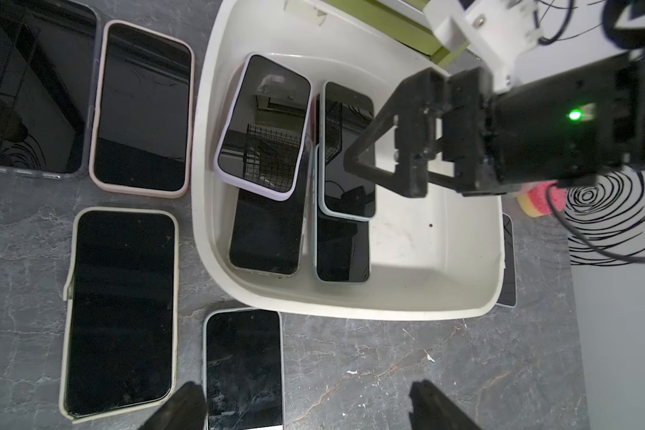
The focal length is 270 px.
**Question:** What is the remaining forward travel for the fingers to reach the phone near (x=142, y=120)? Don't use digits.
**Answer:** twenty centimetres

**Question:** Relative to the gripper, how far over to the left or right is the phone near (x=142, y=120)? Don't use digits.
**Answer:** fifteen centimetres left

